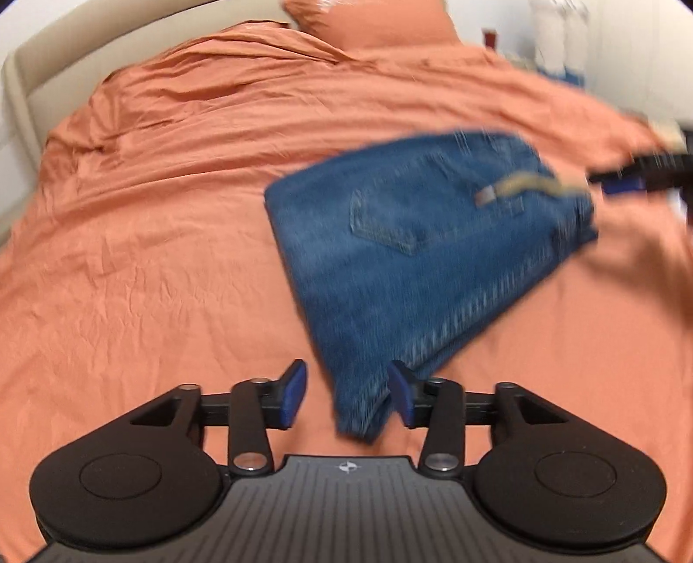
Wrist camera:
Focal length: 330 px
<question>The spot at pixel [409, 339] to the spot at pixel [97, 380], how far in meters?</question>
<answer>0.274 m</answer>
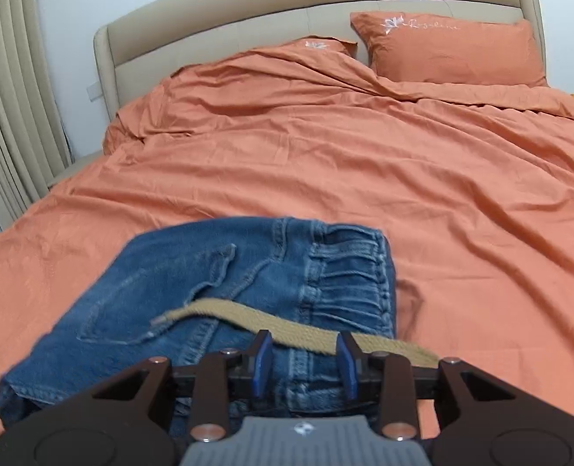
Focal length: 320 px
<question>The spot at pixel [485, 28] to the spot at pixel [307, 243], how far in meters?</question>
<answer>1.092 m</answer>
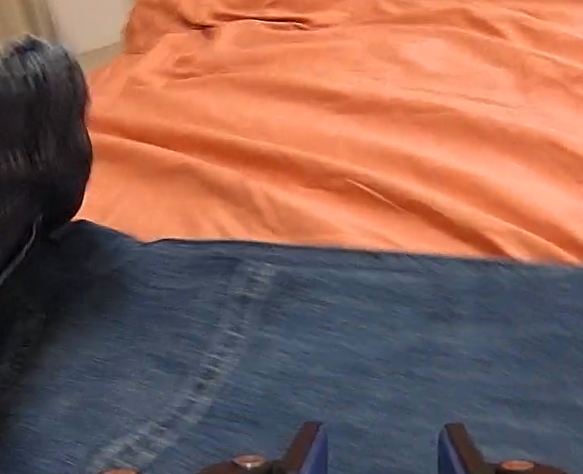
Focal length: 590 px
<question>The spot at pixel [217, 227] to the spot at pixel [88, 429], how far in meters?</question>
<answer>0.186 m</answer>
